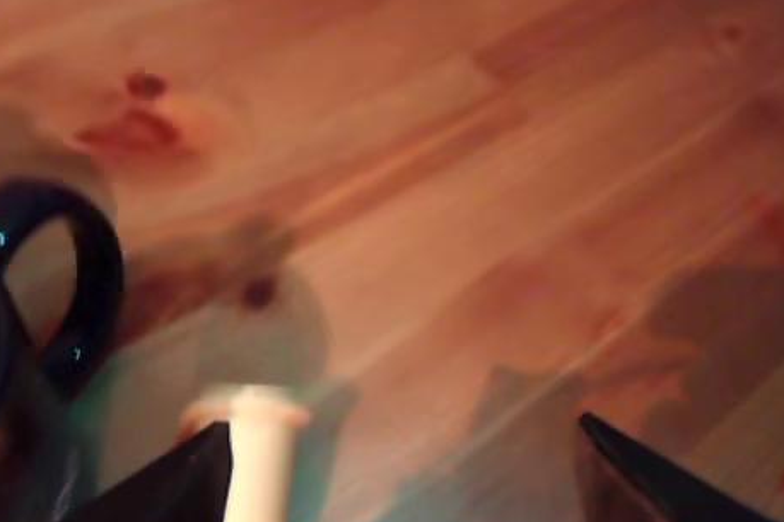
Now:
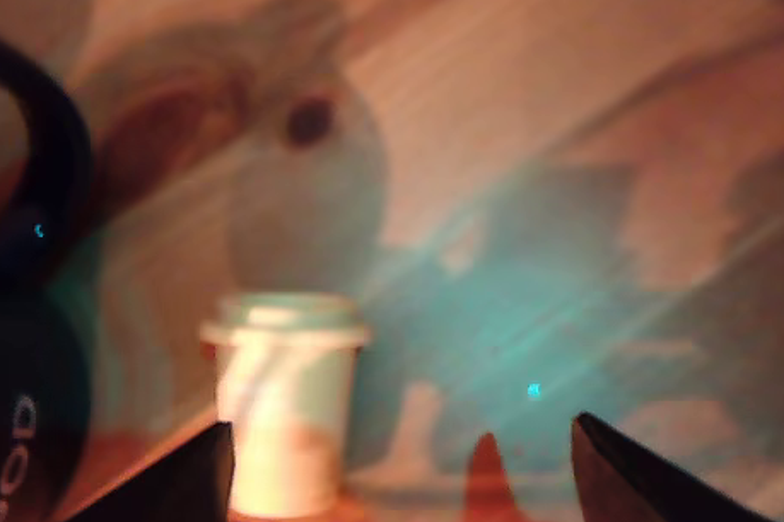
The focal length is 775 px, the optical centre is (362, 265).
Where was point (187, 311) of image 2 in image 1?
[167, 414]
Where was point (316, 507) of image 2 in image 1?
out of view
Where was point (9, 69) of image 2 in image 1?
[87, 217]
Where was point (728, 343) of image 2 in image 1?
[557, 438]
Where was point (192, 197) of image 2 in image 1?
[172, 340]
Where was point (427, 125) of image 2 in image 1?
[342, 296]
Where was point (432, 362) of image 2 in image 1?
[350, 454]
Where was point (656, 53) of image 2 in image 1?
[490, 256]
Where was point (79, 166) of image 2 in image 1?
[103, 301]
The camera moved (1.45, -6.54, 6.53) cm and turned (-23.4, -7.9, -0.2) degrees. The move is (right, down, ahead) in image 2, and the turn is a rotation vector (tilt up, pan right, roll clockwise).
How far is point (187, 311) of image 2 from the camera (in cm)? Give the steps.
Same point in image 1: (167, 414)
Lens distortion: small
Corrected for the turn = (167, 414) rotated by (23.4, 7.9, 0.2) degrees = (278, 92)
Shift in y = 92 - 311 = -219 px
Pixels from centre = 92 - 265 = -173 px
Depth = (focal length * move down - pixels from centre * move ahead) / shift = (775 * (-6.54) - (-173) * 6.53) / (-219) = (-5068.5 - (-1129.69)) / (-219) = -3938.81 / (-219) = 18.0 cm
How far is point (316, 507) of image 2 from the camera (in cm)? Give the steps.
Same point in image 1: out of view, so can't triangulate
Estimated depth: about 16.2 cm
